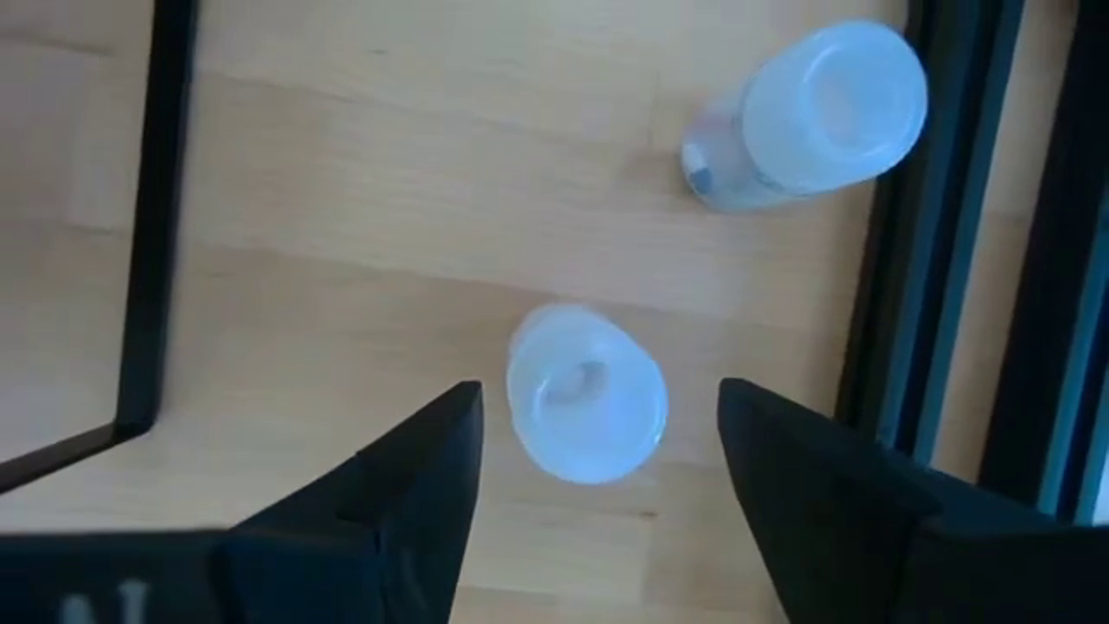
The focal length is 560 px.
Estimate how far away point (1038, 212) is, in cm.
18.5
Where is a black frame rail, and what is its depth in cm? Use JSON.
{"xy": [940, 226], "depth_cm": 16.5}
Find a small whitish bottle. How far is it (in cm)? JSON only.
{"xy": [586, 390], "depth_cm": 11.8}
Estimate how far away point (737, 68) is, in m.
0.174
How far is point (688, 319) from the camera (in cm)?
17.9
